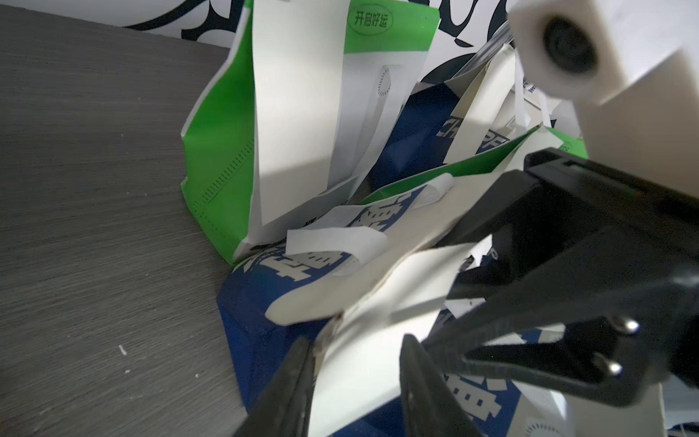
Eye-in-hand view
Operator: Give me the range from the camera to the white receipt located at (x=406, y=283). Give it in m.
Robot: 0.120 m
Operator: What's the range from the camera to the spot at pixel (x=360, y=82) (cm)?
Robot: 18.8 cm
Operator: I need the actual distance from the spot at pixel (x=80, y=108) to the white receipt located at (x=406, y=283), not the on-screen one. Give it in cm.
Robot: 38.5 cm
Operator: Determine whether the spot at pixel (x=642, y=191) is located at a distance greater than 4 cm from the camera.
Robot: Yep
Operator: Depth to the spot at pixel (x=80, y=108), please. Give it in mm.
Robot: 276 mm
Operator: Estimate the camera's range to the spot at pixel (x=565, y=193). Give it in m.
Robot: 0.102 m
